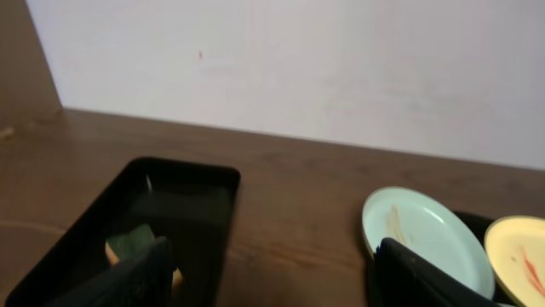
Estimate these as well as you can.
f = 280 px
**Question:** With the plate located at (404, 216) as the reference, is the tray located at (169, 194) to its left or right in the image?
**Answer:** Left.

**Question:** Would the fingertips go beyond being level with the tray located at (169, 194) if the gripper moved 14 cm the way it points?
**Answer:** Nope.

